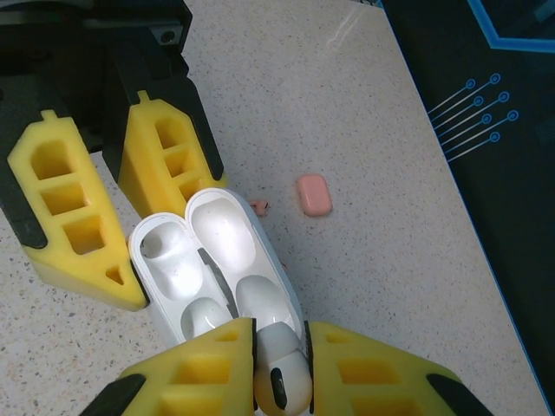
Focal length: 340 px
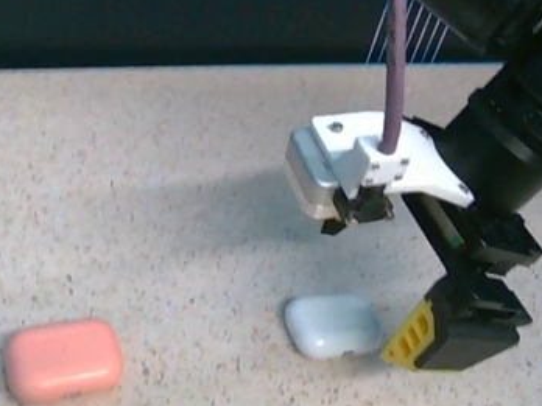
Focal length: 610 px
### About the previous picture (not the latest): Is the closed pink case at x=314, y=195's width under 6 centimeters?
yes

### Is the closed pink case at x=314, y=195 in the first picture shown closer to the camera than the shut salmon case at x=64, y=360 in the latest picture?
no

